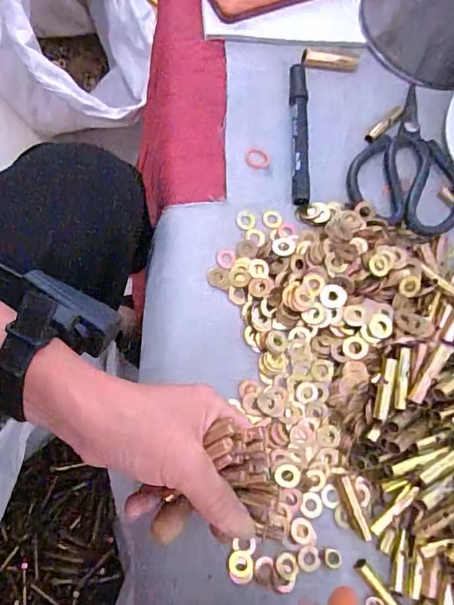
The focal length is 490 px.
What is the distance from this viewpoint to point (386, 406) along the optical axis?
0.37 metres

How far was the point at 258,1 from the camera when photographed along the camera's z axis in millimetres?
464

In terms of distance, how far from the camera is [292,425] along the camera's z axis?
368 mm

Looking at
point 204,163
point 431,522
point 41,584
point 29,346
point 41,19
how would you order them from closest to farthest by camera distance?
point 29,346 < point 431,522 < point 204,163 < point 41,584 < point 41,19

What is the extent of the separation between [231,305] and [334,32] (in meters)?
0.28

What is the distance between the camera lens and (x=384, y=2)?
47.6cm

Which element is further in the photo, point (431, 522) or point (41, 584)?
point (41, 584)

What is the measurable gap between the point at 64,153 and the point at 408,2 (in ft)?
1.05

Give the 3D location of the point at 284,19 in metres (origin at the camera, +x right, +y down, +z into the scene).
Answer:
(0.045, -0.258, 0.475)

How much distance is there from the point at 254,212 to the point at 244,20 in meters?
0.19

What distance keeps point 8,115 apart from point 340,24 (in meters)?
0.57

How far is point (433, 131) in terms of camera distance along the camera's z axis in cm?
46.7

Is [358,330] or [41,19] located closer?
[358,330]

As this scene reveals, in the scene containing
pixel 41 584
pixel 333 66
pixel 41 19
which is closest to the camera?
pixel 333 66

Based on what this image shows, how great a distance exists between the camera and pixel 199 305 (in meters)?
0.39

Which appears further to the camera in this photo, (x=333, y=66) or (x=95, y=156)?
(x=333, y=66)

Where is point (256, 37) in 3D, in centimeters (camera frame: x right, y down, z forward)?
(1.9, -24.1, 46.7)

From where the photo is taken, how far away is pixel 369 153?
46.0 cm

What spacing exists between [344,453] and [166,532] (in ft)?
0.47

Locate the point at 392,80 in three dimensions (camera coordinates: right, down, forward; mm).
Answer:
(137, -197, 480)

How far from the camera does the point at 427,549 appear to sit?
1.159 ft

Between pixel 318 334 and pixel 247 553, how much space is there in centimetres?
16.0

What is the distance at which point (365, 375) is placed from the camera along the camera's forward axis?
0.38 m
